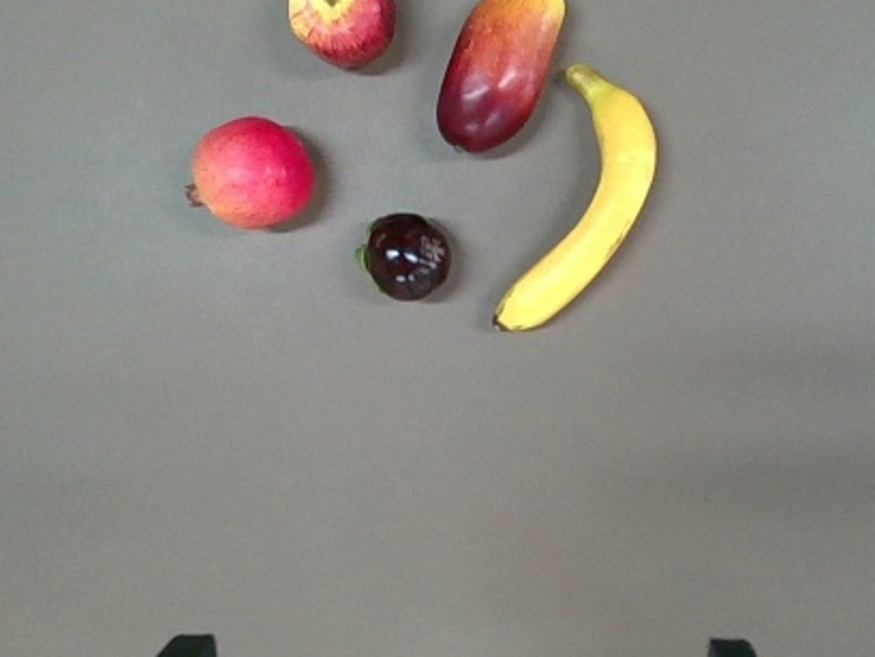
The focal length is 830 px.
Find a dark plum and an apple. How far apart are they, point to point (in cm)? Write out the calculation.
Dark plum: at (405, 253), depth ≈ 55.9 cm
Apple: at (343, 7), depth ≈ 53.1 cm
Difference across the image ≈ 15.9 cm
Depth difference = 55.9 − 53.1 = 2.8 cm
Total distance = √(difference across the image² + depth difference²) = √(15.9² + 2.8²) = 16.1 cm
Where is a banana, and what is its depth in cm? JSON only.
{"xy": [576, 262], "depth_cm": 56.8}
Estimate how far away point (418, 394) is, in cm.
62.6
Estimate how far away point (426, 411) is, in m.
0.627
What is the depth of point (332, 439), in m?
0.635
